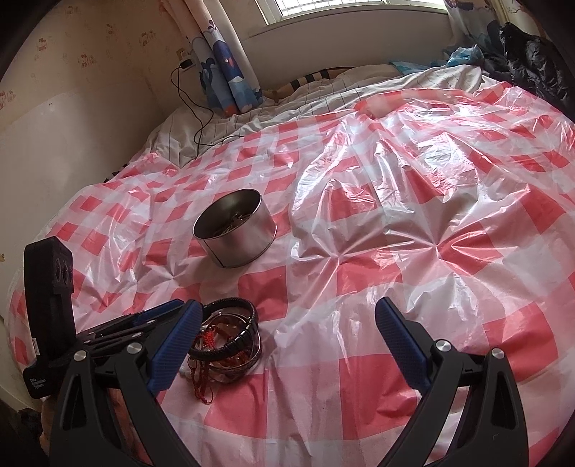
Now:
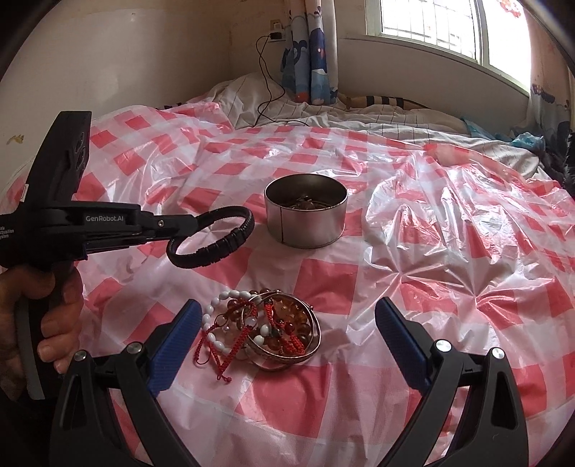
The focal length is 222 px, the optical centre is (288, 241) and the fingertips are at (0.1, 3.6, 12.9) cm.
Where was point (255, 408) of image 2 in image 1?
[219, 419]
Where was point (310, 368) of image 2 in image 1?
[256, 376]
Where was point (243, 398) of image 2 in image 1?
[209, 412]
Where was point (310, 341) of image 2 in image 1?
[252, 351]
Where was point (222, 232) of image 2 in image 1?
[179, 276]
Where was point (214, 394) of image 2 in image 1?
[190, 413]
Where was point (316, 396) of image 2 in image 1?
[260, 401]
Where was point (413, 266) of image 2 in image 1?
[349, 241]
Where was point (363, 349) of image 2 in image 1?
[291, 350]
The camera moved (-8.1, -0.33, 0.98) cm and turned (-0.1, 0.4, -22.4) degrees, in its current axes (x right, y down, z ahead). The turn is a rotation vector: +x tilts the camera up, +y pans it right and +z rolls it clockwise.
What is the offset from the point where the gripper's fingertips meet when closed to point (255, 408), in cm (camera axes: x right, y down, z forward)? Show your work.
Match in image 1: (219, 419)
Lens distortion: too large to triangulate
Estimated depth ≈ 11.3 cm
Right of the camera ≈ -2.2 cm
Down from the camera ≈ 11.0 cm
Offset = (right, down, depth) - fingertips = (-2.2, 11.0, 11.3) - (0.1, 3.6, 12.9) = (-2.3, 7.4, -1.6) cm
Between the fingers? no
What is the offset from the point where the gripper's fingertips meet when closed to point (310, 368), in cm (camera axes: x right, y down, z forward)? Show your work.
Match in image 1: (256, 376)
Lens distortion: too large to triangulate
Estimated depth ≈ 14.1 cm
Right of the camera ≈ 1.6 cm
Down from the camera ≈ 9.2 cm
Offset = (right, down, depth) - fingertips = (1.6, 9.2, 14.1) - (0.1, 3.6, 12.9) = (1.5, 5.6, 1.2) cm
Between the fingers? no
